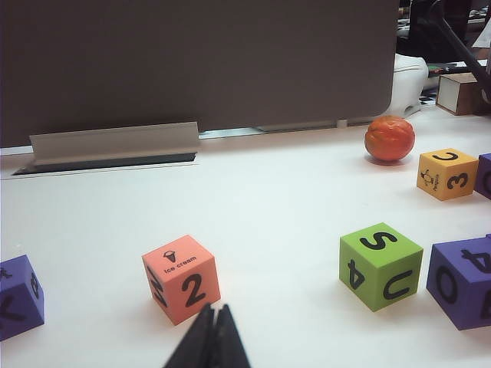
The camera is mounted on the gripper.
tool tip to the orange-red block at 179,267: 22.2 centimetres
tool tip to the purple block at 21,291 along axis: 14.9 centimetres
the green block at 379,260 along-axis offset from the gripper tips: 15.8 centimetres
the green block at 379,260 sideways correction: 11.5 centimetres to the right
the yellow block at 447,172 forward distance from tips along the gripper's pointing direction: 33.2 centimetres
